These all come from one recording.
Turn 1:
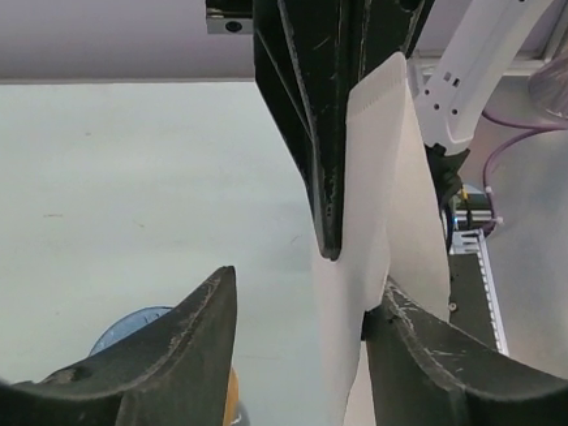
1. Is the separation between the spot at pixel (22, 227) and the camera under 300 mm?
no
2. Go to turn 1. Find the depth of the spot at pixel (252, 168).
690 mm
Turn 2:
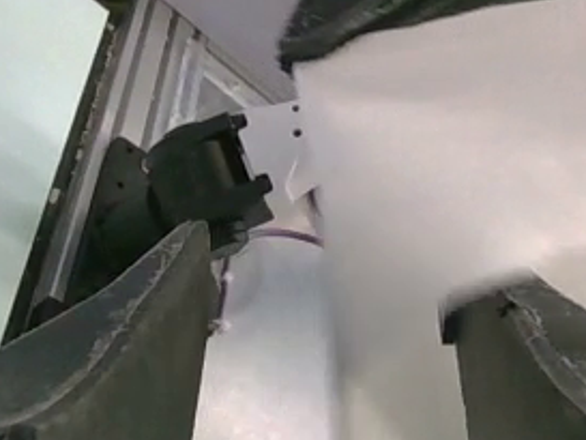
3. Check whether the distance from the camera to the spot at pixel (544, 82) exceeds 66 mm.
yes
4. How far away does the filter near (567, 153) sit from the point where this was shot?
144 mm
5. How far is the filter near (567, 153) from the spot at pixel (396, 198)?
31 mm
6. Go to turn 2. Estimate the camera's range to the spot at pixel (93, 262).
616 mm
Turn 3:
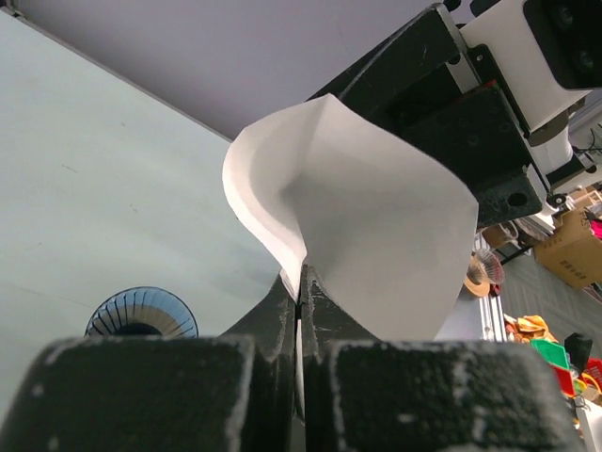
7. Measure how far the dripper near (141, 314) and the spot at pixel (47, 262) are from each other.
230 mm
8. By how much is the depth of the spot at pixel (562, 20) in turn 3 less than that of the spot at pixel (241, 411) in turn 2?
538 mm
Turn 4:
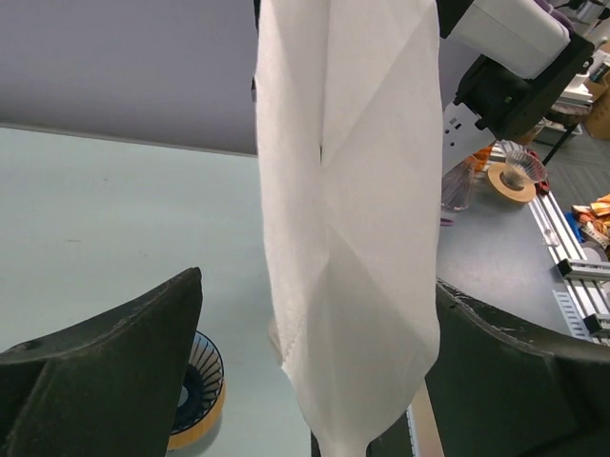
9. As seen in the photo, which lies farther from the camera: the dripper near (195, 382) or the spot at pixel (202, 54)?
the spot at pixel (202, 54)
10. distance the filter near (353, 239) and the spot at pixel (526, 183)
934 mm
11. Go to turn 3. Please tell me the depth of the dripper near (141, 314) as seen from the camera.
369 mm
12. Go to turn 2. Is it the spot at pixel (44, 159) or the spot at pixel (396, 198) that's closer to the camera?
the spot at pixel (396, 198)
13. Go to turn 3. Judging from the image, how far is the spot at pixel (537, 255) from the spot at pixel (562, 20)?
3464 mm
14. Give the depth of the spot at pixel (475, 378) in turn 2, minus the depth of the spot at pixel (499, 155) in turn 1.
-557 mm
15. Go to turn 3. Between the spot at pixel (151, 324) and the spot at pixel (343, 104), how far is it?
321 mm
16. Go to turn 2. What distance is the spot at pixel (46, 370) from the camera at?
86 mm
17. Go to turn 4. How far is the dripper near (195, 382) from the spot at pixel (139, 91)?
600 mm
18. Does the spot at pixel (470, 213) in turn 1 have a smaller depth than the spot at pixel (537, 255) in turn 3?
yes
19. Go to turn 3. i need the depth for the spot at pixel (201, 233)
642 mm
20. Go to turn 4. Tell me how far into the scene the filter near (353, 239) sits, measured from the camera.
83 mm
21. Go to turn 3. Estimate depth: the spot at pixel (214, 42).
709 mm
